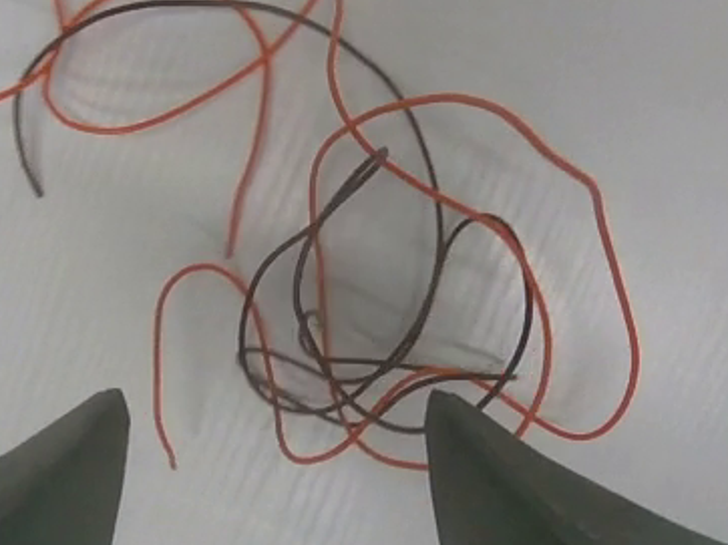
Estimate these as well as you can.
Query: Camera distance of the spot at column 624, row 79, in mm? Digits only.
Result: 258
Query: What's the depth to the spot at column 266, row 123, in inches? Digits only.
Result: 10.1
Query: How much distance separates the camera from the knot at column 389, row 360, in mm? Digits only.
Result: 264
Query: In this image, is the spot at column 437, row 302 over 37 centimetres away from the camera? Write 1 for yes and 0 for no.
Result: 0
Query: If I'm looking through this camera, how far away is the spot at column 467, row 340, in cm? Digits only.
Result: 26.3
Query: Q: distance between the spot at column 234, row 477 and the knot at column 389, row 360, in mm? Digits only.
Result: 67
